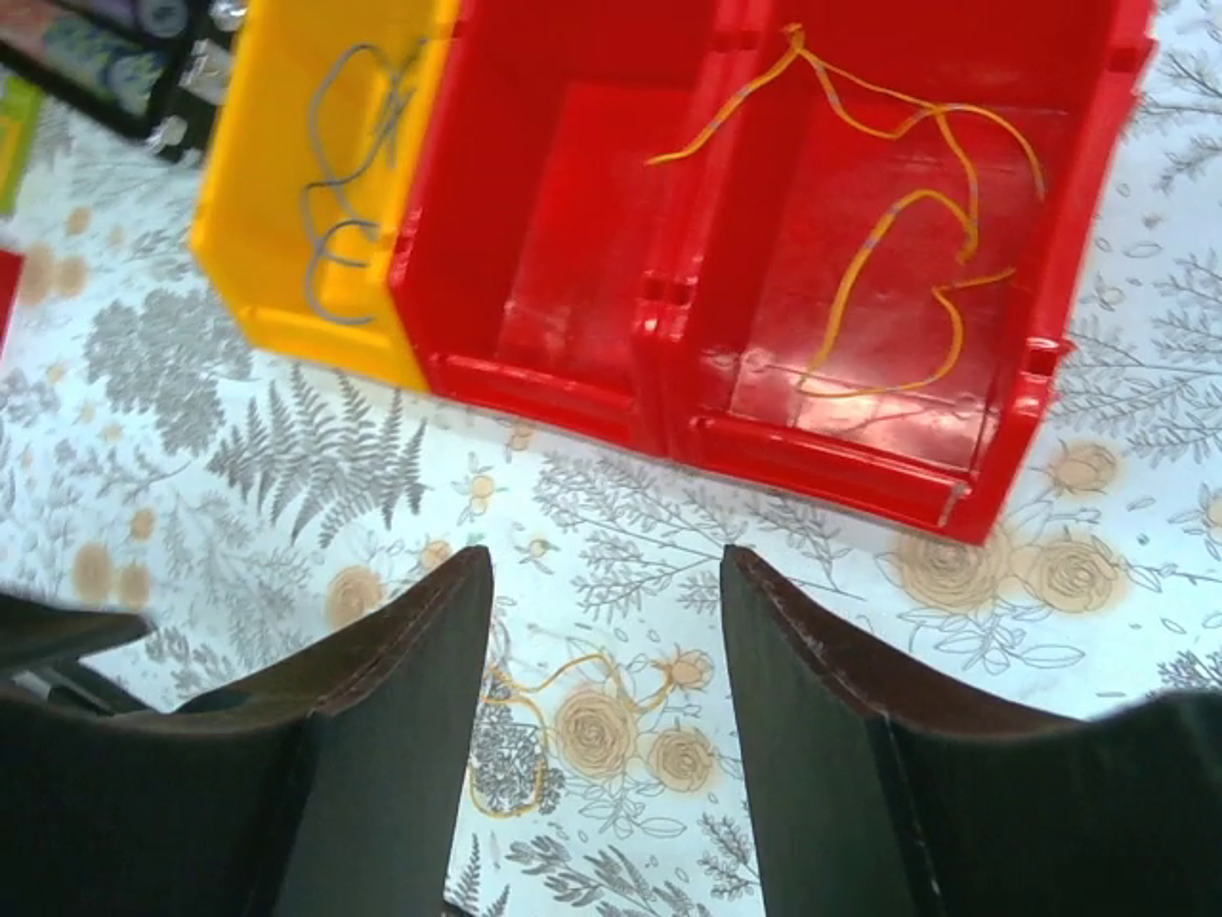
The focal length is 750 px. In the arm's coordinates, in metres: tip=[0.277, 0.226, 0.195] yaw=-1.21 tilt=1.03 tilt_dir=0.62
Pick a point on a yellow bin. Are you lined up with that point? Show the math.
Yellow bin: pixel (333, 85)
Spot straight below the gripper: (777, 553)
Offset right in the picture ≈ -0.213 m
Offset up in the picture ≈ 0.237 m
Picture right, in the arm's axes = (cos(yaw), sin(yaw)) = (cos(-1.21), sin(-1.21)) = (0.353, -0.936)
Picture up, in the arm's axes = (-sin(yaw), cos(yaw)) = (0.936, 0.353)
Move = offset right * picture right + offset up * picture up = -0.213 * (0.353, -0.936) + 0.237 * (0.936, 0.353) = (0.147, 0.283) m
Target = tip + move = (0.277, 0.226) + (0.147, 0.283) = (0.424, 0.509) m
Distance to move = sqrt(0.147^2 + 0.283^2) = 0.319 m
Lined up (within 0.02 m)? 0.319 >= 0.02, so no
